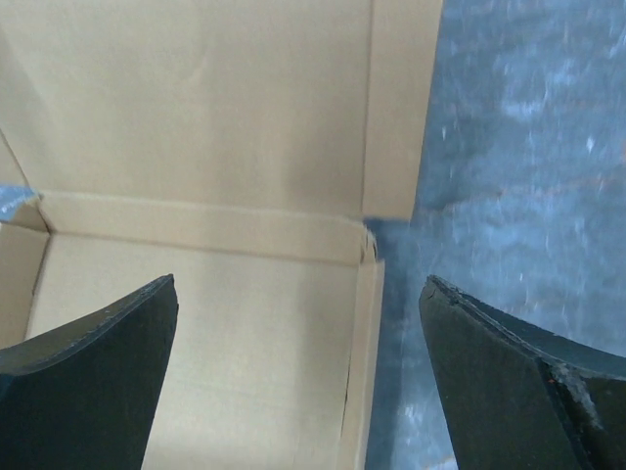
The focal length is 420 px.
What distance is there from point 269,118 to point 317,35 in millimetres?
40

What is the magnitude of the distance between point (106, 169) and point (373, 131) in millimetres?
137

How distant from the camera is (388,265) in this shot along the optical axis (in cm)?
22.3

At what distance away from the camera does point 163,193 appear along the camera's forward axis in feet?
0.713

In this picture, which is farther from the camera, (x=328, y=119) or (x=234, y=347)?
(x=234, y=347)

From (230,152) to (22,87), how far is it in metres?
0.100

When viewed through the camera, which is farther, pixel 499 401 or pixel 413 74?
pixel 413 74

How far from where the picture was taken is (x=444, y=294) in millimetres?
125

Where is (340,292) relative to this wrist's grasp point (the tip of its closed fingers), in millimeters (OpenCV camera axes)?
(20, 13, 75)

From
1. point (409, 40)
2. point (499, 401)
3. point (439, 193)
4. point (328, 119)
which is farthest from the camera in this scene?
point (439, 193)

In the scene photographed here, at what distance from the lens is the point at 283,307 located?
0.227 m

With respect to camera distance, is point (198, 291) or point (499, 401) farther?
point (198, 291)

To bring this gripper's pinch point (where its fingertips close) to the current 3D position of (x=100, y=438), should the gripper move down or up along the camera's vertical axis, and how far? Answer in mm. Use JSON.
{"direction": "down", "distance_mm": 27}

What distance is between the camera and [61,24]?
16.8 cm

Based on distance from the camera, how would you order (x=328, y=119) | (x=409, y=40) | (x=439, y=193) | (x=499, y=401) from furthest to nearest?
1. (x=439, y=193)
2. (x=328, y=119)
3. (x=409, y=40)
4. (x=499, y=401)

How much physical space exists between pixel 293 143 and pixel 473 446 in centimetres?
13.0

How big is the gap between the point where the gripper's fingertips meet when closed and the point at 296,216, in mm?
68

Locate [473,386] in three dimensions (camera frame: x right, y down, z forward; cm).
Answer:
(3.9, 3.7, 10.3)

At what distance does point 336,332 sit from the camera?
0.726ft

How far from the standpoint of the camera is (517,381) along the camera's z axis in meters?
0.083

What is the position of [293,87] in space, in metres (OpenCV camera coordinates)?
(-0.008, -0.058, 0.166)

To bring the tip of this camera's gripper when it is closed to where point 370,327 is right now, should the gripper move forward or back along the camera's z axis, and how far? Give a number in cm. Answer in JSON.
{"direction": "forward", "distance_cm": 5.0}

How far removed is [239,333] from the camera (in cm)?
22.9

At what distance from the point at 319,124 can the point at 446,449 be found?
16.4 centimetres

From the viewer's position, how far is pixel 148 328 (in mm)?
118

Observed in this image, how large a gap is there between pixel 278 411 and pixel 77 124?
0.174 metres

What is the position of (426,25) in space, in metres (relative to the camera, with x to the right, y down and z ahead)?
(0.038, -0.069, 0.141)
